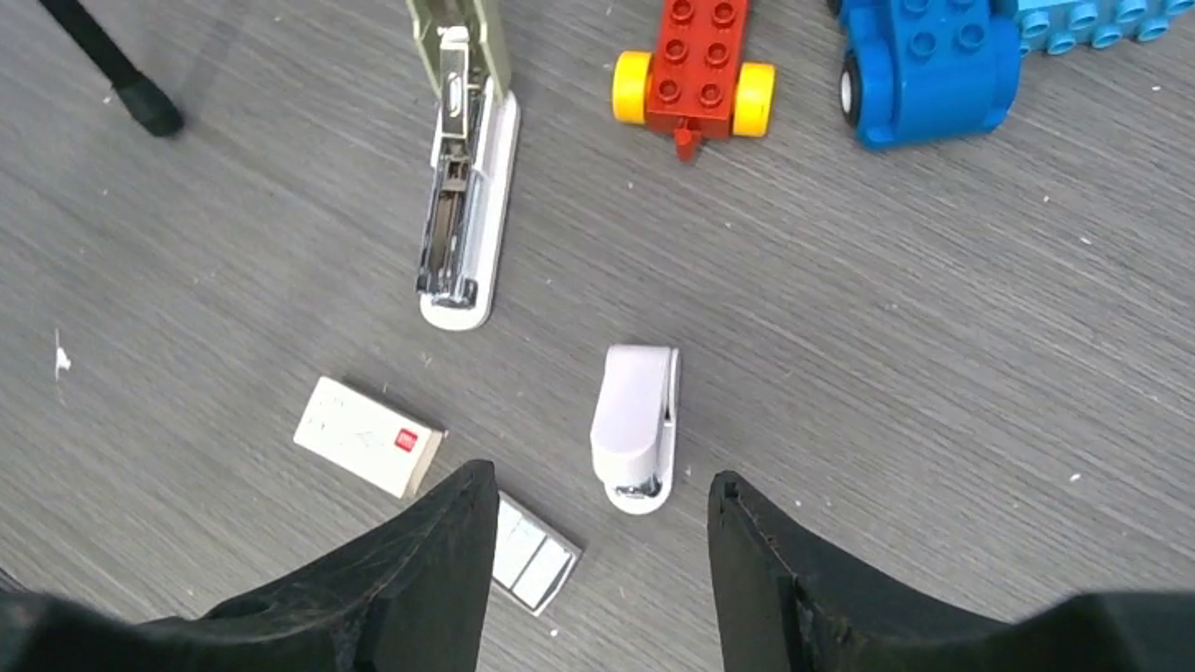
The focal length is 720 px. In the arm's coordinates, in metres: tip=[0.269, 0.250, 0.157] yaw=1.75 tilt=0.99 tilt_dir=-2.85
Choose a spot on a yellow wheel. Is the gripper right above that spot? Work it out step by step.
Yellow wheel: pixel (757, 73)
Spot straight below the gripper: (652, 473)
Offset right in the picture ≈ 0.038 m
Offset up in the picture ≈ 0.151 m
Picture right, in the arm's axes = (cos(yaw), sin(yaw)) = (cos(1.75), sin(1.75)) = (-0.178, 0.984)
Picture up, in the arm's axes = (-sin(yaw), cos(yaw)) = (-0.984, -0.178)
Move = offset right × picture right + offset up × picture up = 0.038 × (-0.178, 0.984) + 0.151 × (-0.984, -0.178) = (-0.155, 0.011) m
Target = tip + move = (0.269, 0.250) + (-0.155, 0.011) = (0.114, 0.261) m
Length of the move = √((-0.155)² + 0.011²) = 0.155 m
Lined up (within 0.02 m)? 0.155 ≥ 0.02, so no
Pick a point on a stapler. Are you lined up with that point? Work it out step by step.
Stapler: pixel (637, 410)
Spot straight below the gripper: (652, 473)
Offset right in the picture ≈ -0.005 m
Offset up in the picture ≈ 0.021 m
Picture right, in the arm's axes = (cos(yaw), sin(yaw)) = (cos(1.75), sin(1.75)) = (-0.178, 0.984)
Picture up, in the arm's axes = (-sin(yaw), cos(yaw)) = (-0.984, -0.178)
Move = offset right × picture right + offset up × picture up = -0.005 × (-0.178, 0.984) + 0.021 × (-0.984, -0.178) = (-0.020, -0.009) m
Target = tip + move = (0.269, 0.250) + (-0.020, -0.009) = (0.249, 0.241) m
Length of the move = √((-0.020)² + (-0.009)²) = 0.022 m
Lined up (within 0.02 m)? 0.022 ≥ 0.02, so no
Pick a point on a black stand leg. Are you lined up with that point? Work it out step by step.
Black stand leg: pixel (150, 107)
Spot straight below the gripper: (652, 473)
Offset right in the picture ≈ -0.230 m
Offset up in the picture ≈ 0.163 m
Picture right, in the arm's axes = (cos(yaw), sin(yaw)) = (cos(1.75), sin(1.75)) = (-0.178, 0.984)
Picture up, in the arm's axes = (-sin(yaw), cos(yaw)) = (-0.984, -0.178)
Move = offset right × picture right + offset up × picture up = -0.230 × (-0.178, 0.984) + 0.163 × (-0.984, -0.178) = (-0.119, -0.255) m
Target = tip + move = (0.269, 0.250) + (-0.119, -0.255) = (0.150, -0.005) m
Length of the move = √((-0.119)² + (-0.255)²) = 0.281 m
Lined up (within 0.02 m)? 0.281 ≥ 0.02, so no
